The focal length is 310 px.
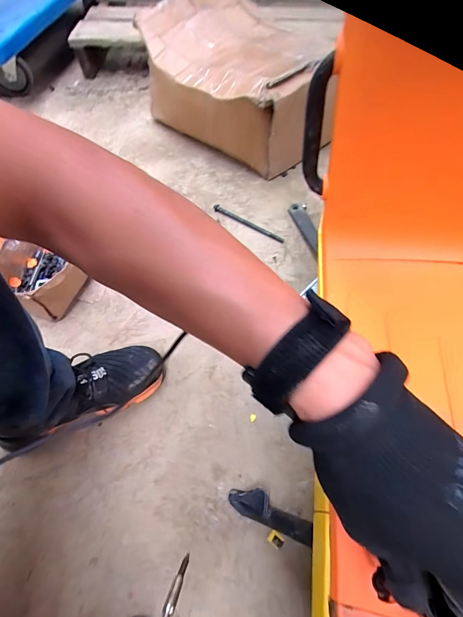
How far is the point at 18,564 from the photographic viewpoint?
0.44 metres

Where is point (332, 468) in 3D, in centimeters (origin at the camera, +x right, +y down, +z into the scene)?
(4.6, 7.3, 14.3)

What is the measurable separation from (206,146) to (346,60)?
0.67 metres

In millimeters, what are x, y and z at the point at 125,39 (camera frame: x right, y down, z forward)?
(-328, -836, 970)

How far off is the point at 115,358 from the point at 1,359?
211 mm

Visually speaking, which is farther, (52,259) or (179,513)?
(52,259)

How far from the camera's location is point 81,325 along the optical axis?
61.8 cm

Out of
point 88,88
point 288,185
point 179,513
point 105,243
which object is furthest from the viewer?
point 88,88

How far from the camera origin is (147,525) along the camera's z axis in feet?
1.50

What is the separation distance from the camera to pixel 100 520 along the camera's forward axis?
0.46 metres

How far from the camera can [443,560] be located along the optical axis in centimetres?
12.8

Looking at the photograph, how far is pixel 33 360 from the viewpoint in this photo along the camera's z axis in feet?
1.09

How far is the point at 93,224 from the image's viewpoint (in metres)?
0.17

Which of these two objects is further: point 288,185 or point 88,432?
point 288,185

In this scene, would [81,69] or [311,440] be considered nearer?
[311,440]

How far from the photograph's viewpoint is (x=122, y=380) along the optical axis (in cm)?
49.9

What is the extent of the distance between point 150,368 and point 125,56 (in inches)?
46.75

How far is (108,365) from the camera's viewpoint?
50.9 centimetres

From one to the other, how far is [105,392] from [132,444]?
0.10 meters

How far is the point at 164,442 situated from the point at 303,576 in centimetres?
26.6

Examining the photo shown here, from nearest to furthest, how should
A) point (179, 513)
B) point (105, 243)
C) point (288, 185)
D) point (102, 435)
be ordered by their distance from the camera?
point (105, 243) → point (179, 513) → point (102, 435) → point (288, 185)

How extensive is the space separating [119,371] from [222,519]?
272 millimetres

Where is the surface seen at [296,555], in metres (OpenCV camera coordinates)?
(0.090, 0.344, 0.436)
